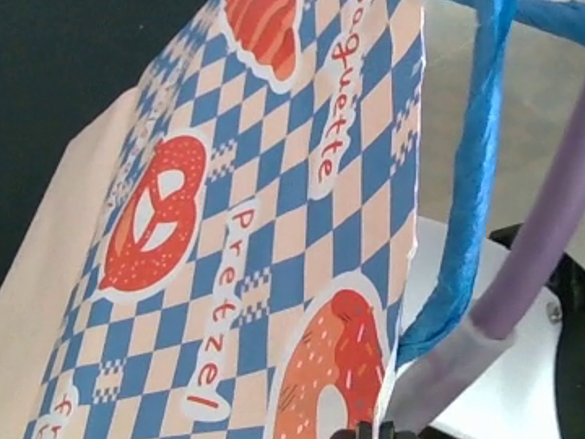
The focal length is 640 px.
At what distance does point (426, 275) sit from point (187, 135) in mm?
105

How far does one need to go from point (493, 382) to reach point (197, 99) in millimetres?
133

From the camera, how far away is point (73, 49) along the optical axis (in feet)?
1.488

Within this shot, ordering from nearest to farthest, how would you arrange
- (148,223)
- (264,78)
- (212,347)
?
(212,347), (264,78), (148,223)

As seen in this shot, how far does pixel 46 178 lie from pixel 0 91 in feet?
0.213

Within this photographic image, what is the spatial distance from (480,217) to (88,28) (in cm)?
41.6

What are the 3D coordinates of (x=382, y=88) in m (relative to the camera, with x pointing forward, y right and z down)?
(0.135, 0.019, -0.028)

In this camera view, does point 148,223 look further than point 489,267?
Yes

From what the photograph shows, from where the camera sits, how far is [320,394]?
119 millimetres

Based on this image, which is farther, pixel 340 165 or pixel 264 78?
pixel 264 78

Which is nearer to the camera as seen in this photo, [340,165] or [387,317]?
[387,317]

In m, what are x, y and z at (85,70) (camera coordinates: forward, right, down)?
(0.449, -0.137, -0.099)

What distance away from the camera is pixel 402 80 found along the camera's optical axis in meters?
0.129

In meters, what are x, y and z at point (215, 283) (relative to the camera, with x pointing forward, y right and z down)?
(0.172, -0.020, 0.017)

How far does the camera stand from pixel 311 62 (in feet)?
0.555

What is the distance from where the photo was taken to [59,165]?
14.93 inches

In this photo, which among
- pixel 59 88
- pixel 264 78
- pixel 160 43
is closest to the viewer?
pixel 264 78

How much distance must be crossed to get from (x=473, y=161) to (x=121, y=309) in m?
0.136

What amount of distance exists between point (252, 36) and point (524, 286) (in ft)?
0.431

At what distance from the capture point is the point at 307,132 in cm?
16.0

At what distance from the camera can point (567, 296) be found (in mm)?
181

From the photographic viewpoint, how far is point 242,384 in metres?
0.147

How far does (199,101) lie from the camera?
217mm
